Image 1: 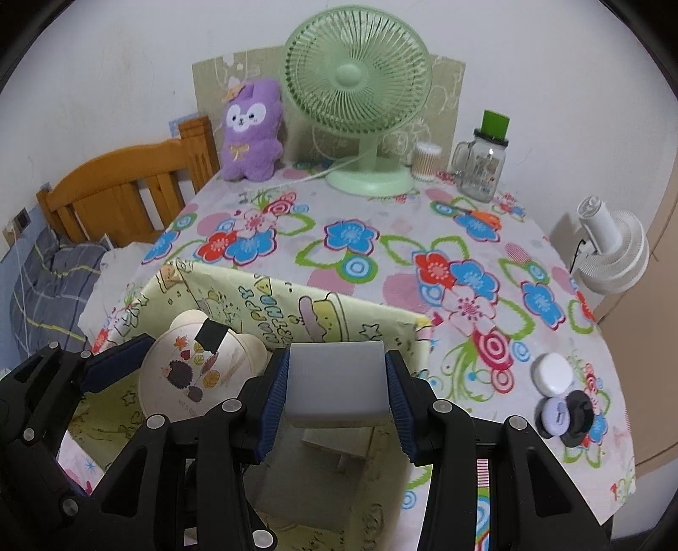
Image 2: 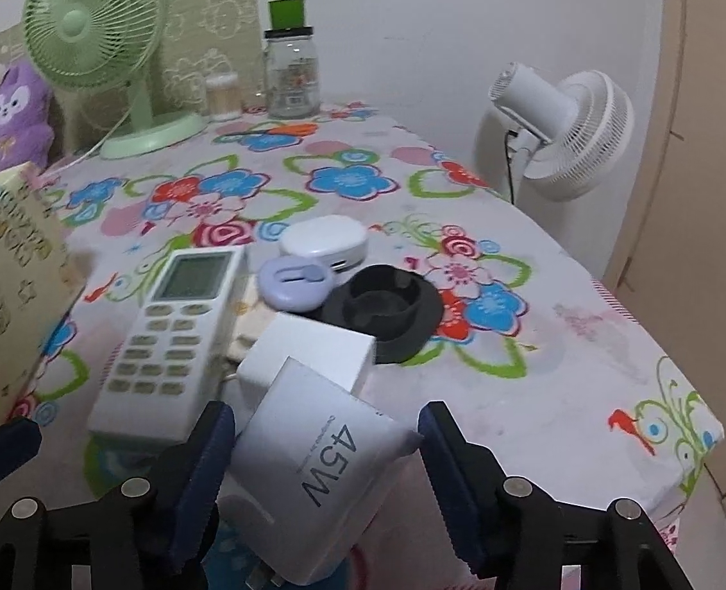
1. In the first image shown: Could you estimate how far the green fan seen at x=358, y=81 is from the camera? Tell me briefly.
0.257 m, roughly.
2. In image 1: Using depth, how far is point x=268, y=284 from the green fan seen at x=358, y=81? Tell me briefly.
approx 0.292 m
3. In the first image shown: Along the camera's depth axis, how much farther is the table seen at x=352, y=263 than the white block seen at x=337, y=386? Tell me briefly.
0.212 m more distance.
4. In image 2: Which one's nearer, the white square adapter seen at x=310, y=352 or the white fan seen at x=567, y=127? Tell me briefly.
The white square adapter is nearer the lens.
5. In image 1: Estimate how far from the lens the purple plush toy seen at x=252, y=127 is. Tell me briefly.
Looks like 0.413 m.
